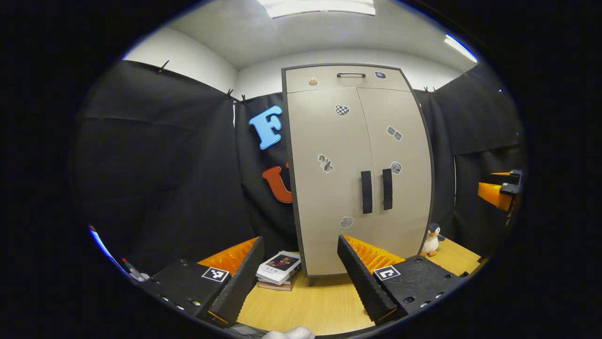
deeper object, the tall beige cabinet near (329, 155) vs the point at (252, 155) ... The point at (252, 155)
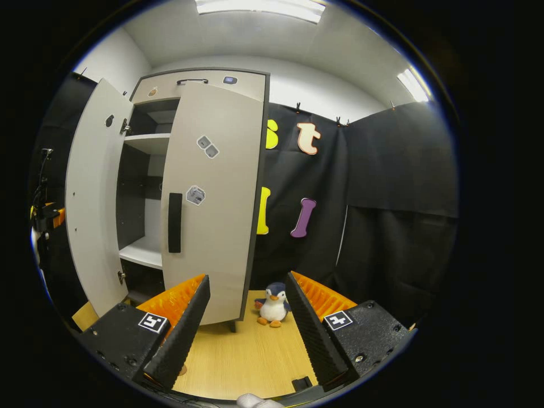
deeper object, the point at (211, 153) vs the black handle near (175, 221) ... The point at (211, 153)
